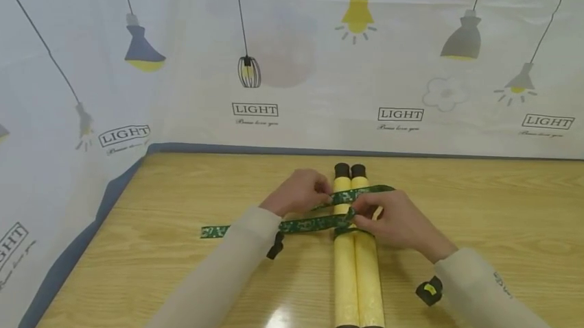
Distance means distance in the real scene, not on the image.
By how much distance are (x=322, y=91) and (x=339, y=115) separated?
0.229 ft

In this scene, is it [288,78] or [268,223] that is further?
[288,78]

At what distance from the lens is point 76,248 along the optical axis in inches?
24.98

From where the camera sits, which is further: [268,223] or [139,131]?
[139,131]

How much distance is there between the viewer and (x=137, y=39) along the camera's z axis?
1.865 ft

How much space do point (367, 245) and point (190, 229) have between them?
0.32 metres

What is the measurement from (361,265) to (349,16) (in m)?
0.45

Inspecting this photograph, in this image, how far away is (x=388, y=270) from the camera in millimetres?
562

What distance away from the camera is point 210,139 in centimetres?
76.6

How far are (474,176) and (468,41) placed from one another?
308 mm

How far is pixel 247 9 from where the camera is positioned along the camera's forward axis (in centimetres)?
55.7

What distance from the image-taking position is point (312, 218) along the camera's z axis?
0.64 m

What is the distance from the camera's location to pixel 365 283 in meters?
0.52

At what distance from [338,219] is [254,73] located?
0.33m

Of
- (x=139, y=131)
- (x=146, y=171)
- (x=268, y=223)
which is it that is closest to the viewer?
(x=268, y=223)

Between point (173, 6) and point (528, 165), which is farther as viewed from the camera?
point (528, 165)

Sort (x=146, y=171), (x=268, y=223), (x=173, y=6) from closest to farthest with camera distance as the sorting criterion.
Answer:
(x=268, y=223), (x=173, y=6), (x=146, y=171)

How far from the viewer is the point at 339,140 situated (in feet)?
2.44

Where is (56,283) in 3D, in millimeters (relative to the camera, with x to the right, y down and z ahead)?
(-367, 208, 596)

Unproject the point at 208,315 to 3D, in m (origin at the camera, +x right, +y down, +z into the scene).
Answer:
(-0.092, 0.189, 0.410)

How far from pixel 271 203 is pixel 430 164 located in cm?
39.3

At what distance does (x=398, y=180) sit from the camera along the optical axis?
685 mm

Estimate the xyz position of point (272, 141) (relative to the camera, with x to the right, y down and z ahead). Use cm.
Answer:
(-4.2, -5.6, 76.2)
